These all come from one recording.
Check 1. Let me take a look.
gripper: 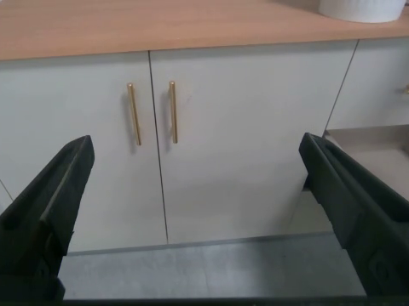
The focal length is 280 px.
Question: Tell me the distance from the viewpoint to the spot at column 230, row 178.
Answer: 29.8 inches

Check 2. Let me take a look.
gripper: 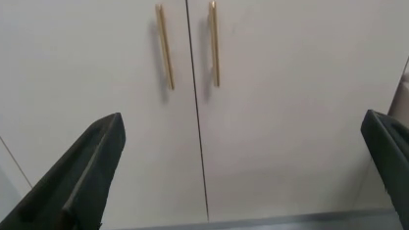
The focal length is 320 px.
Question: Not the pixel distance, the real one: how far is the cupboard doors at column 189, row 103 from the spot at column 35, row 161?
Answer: 14.1 inches

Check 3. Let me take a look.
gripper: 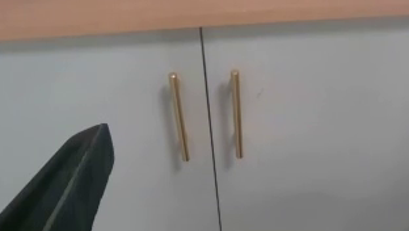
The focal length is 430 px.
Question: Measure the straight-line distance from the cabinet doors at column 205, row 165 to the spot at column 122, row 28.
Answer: 9.9 inches

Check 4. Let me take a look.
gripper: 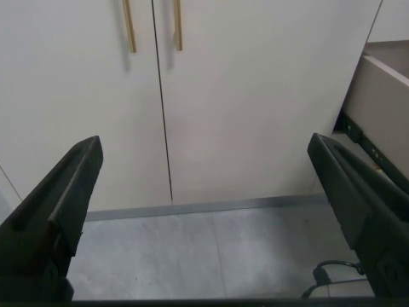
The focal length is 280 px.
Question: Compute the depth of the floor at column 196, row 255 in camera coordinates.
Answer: 32.1 inches

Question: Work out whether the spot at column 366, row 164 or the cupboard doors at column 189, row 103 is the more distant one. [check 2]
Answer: The spot at column 366, row 164

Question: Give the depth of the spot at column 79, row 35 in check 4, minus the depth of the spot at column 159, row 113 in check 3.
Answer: -5.8 inches

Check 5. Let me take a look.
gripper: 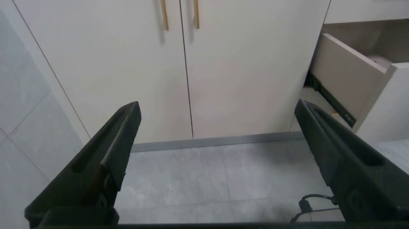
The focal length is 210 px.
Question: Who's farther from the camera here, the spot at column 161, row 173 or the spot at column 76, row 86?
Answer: The spot at column 161, row 173

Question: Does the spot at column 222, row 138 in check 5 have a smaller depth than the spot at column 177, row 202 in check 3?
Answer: No

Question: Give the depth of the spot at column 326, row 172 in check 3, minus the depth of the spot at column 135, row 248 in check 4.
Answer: -5.1 inches

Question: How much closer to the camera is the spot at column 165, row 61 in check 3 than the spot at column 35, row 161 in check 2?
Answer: 5.2 inches

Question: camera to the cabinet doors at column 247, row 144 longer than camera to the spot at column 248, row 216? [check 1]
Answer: No

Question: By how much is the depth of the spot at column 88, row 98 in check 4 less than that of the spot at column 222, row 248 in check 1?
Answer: 19.7 inches

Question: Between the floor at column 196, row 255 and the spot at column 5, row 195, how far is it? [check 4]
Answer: 21.1 inches

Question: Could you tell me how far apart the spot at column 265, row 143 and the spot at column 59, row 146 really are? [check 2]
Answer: 16.9 inches

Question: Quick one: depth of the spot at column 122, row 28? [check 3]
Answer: 20.9 inches

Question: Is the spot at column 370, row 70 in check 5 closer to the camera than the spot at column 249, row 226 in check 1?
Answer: Yes

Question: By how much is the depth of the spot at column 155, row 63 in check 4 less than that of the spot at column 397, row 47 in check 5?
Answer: 7.8 inches

